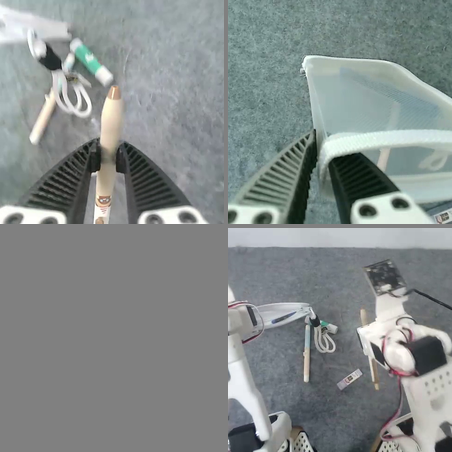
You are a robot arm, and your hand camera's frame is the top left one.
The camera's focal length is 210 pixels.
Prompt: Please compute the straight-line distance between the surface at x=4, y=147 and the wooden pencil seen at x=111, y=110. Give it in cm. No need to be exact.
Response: 27 centimeters.

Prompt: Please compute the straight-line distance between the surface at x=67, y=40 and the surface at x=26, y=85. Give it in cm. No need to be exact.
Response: 10 centimeters.

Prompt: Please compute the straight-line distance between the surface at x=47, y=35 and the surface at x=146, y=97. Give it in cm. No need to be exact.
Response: 20 centimeters.

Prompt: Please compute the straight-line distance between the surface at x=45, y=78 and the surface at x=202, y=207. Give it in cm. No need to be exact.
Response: 30 centimeters.

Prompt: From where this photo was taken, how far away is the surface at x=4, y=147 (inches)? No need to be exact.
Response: 13 inches.

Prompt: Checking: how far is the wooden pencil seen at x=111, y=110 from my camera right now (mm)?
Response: 117 millimeters.

